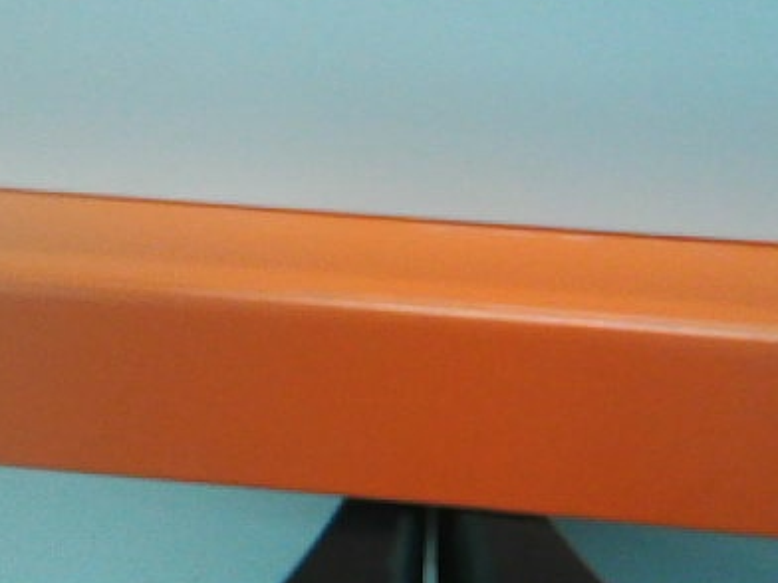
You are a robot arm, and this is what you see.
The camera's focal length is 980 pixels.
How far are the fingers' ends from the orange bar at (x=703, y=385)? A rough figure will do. roughly 4 centimeters
